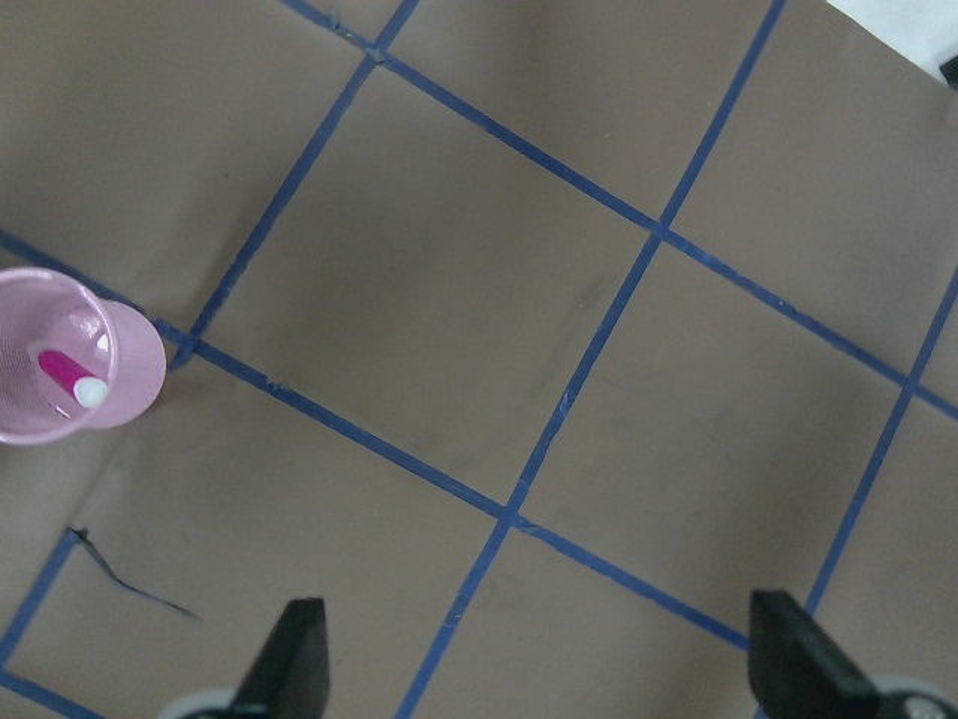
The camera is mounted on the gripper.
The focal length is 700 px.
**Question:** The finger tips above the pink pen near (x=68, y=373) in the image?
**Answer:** No.

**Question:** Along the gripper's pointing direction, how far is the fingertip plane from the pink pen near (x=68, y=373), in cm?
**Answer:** That'd be 21.6 cm.

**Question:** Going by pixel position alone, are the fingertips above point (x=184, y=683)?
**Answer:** Yes.

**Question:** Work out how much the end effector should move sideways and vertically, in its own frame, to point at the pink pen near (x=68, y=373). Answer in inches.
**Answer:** Go 9.2 in left and 1.0 in up.

